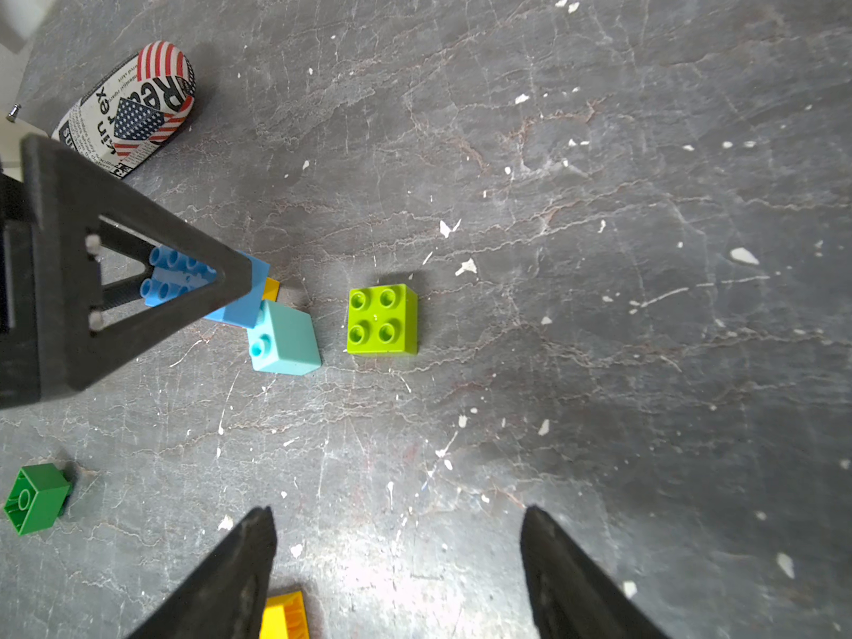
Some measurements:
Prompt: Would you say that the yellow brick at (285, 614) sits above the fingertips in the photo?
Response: no

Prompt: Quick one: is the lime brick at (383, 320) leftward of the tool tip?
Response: yes

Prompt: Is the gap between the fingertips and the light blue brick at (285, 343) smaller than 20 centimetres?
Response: yes

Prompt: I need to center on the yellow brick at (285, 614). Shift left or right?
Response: left

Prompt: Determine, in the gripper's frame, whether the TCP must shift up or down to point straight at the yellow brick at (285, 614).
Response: down

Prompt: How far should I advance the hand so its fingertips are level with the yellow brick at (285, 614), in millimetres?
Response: 33 millimetres

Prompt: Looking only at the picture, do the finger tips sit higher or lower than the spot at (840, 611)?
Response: higher

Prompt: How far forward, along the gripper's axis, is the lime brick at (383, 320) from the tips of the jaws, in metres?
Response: 0.093 metres

